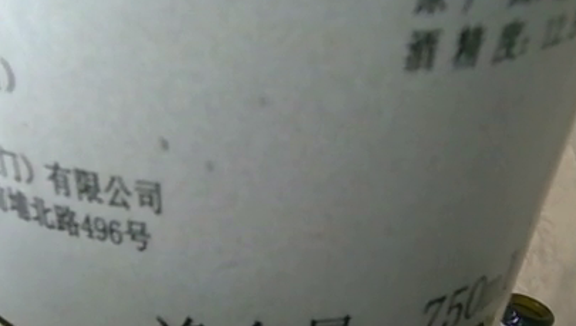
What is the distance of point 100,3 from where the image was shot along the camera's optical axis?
4.5 centimetres

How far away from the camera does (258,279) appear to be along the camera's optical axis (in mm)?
56

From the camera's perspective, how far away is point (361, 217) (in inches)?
2.14

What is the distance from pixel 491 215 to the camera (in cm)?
6.3

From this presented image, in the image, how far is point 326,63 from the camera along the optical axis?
1.84 inches

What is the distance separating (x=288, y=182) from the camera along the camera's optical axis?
51mm

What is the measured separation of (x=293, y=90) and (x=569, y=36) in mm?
27

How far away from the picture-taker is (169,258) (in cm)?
5.5

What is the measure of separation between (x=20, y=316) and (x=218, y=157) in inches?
1.29

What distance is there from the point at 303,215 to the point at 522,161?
0.079 feet

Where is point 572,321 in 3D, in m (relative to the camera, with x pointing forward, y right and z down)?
(0.331, 0.156, 0.087)

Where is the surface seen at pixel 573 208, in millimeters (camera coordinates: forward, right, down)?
(335, 156, 25)

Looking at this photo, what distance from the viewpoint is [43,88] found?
49 mm

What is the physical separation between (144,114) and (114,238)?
1.3 centimetres

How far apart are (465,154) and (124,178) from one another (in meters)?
0.03

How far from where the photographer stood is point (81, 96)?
0.159 feet

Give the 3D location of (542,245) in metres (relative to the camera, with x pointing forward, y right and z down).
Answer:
(0.350, 0.146, 0.048)

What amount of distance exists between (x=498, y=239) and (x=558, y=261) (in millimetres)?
307
